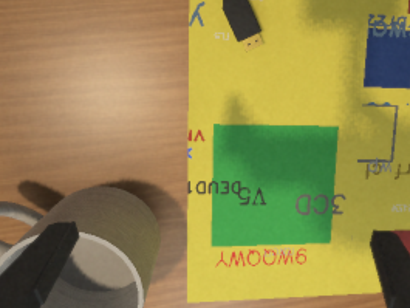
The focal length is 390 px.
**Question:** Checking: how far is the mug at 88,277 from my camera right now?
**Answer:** 13.5 inches.

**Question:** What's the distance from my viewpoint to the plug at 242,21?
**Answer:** 11.0 inches.

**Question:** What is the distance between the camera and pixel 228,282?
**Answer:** 13.6 inches.

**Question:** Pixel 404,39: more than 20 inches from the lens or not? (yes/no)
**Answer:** No.

